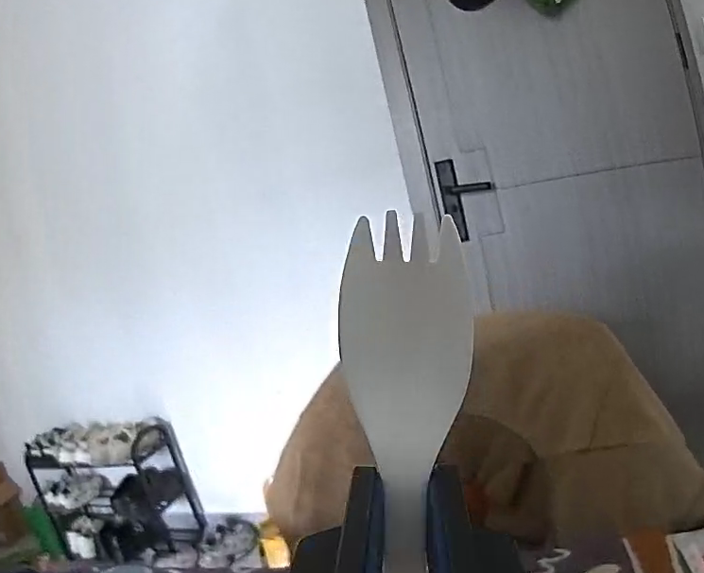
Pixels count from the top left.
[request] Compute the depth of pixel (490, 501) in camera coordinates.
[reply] 63 centimetres
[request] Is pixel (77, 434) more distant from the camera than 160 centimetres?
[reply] yes
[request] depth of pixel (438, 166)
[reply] 161 centimetres
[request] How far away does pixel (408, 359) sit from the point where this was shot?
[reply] 12 centimetres
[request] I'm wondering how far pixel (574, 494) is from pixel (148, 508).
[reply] 168 centimetres
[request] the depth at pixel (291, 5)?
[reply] 162 centimetres
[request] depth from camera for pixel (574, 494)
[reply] 54 centimetres
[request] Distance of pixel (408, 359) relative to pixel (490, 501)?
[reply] 58 centimetres
